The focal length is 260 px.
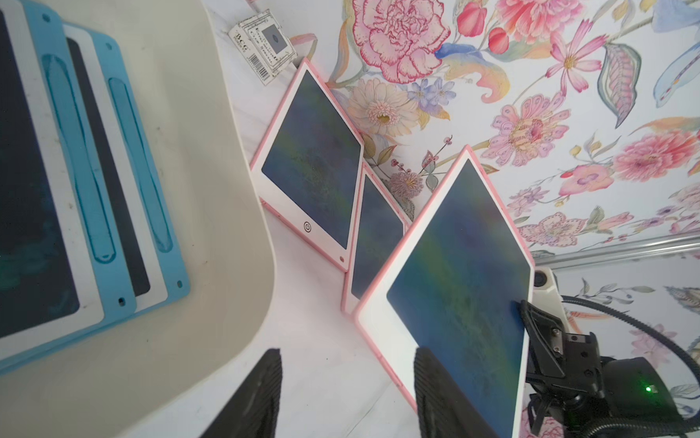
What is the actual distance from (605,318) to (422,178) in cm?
59.3

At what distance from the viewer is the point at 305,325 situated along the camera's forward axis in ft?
0.965

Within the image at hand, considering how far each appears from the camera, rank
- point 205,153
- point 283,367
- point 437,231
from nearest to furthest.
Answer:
1. point 205,153
2. point 437,231
3. point 283,367

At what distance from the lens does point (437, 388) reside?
7.5cm

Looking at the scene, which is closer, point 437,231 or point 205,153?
point 205,153

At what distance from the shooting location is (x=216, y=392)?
0.667 feet

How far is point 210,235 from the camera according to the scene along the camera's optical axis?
210 millimetres

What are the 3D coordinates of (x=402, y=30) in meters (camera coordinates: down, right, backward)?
(-0.267, 0.079, -0.394)

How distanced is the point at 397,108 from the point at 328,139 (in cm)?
15.7

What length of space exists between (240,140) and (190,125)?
57 mm

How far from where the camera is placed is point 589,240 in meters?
0.721

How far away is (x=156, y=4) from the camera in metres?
0.190

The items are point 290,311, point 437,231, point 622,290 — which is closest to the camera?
point 437,231

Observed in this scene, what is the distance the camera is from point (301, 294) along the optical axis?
300 millimetres

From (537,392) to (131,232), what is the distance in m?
0.435

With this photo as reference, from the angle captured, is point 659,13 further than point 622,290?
No

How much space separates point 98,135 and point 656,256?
3.602 feet

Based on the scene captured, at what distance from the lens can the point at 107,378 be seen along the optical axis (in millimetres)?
156

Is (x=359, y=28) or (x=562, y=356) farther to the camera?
(x=359, y=28)

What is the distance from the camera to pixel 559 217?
2.175 ft

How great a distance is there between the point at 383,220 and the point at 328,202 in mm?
176

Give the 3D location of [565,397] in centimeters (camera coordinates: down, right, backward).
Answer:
(18.7, 24.2, -29.9)

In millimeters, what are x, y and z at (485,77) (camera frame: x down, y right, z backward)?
(-219, 223, -431)
